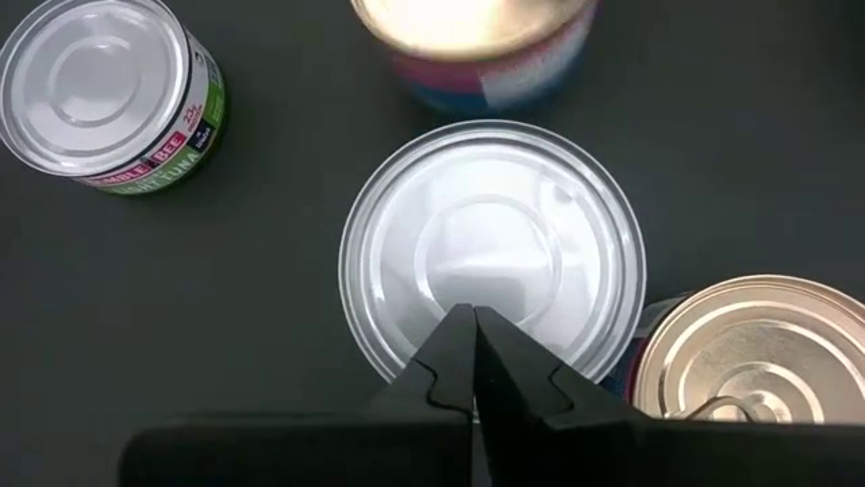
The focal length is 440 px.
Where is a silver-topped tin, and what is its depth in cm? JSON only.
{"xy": [491, 223], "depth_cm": 12.4}
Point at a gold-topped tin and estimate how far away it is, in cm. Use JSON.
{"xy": [754, 353], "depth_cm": 13.4}
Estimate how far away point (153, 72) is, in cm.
17.8
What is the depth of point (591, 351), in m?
0.116
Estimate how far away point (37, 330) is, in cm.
19.9
